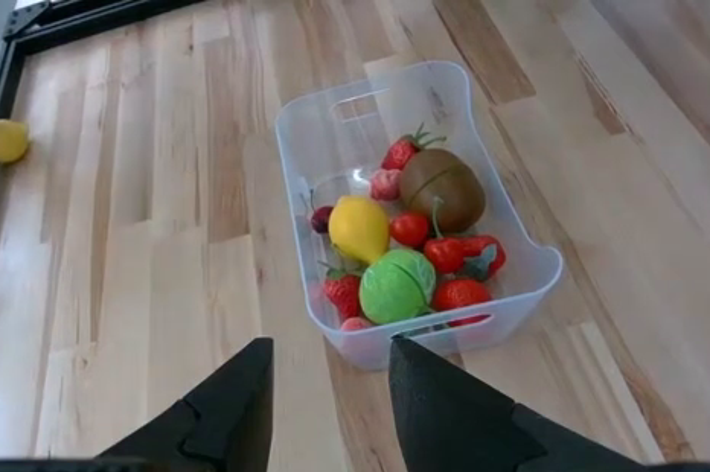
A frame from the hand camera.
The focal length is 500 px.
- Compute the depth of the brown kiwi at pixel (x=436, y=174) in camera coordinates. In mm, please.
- The camera sees the brown kiwi at pixel (x=436, y=174) at a depth of 333 mm.
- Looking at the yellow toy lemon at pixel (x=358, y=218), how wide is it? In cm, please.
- The real width of the yellow toy lemon at pixel (x=358, y=218) is roughly 4.3 cm.
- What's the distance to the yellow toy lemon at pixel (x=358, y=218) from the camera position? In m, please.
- From where the picture was taken, the yellow toy lemon at pixel (x=358, y=218) is about 0.345 m away.
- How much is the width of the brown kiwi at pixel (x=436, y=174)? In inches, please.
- From the image, the width of the brown kiwi at pixel (x=436, y=174) is estimated at 1.8 in.
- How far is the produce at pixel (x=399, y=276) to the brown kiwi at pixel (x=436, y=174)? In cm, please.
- The estimated distance from the brown kiwi at pixel (x=436, y=174) to the produce at pixel (x=399, y=276) is 8.2 cm.
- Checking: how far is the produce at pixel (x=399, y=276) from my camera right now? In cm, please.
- From the viewpoint of this photo, the produce at pixel (x=399, y=276) is 30.3 cm away.
